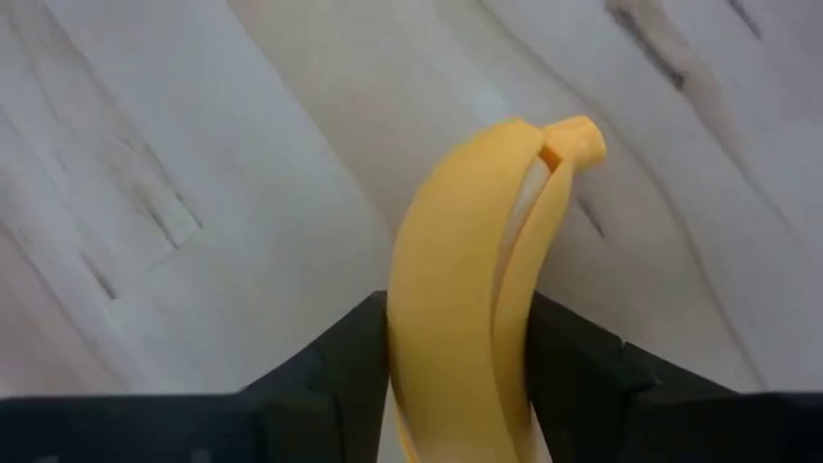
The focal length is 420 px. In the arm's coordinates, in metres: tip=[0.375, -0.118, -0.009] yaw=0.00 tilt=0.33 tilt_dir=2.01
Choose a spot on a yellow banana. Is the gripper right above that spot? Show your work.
Yellow banana: pixel (470, 283)
Spot straight below the gripper: (453, 305)
Offset right in the image ≈ 0.004 m
Offset up in the image ≈ 0.011 m
Image right, in the arm's axes = (cos(yaw), sin(yaw)) = (cos(0.00), sin(0.00)) = (1.000, 0.000)
Image up, in the arm's axes = (-sin(yaw), cos(yaw)) = (0.000, 1.000)
Move = offset right × image right + offset up × image up = 0.004 × (1.000, 0.000) + 0.011 × (0.000, 1.000) = (0.004, 0.011) m
New position = tip + move = (0.375, -0.118) + (0.004, 0.011) = (0.379, -0.107) m
Distance to move = √(0.004² + 0.011²) = 0.012 m
Lined up (within 0.02 m)? 0.012 < 0.02, so yes
